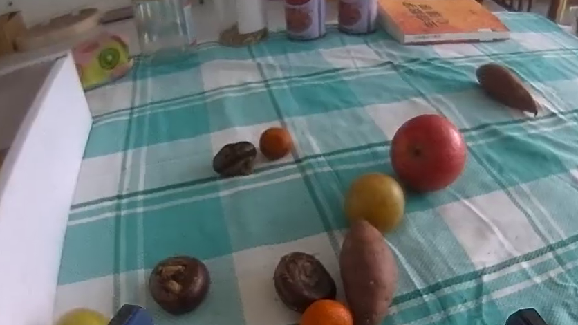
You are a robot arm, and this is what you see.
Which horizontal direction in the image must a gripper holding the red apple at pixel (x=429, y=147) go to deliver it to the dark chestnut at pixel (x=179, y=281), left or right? left
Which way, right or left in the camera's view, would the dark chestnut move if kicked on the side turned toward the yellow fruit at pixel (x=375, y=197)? left
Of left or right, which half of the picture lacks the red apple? left
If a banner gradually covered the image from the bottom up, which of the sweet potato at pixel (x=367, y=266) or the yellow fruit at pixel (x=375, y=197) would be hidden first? the sweet potato
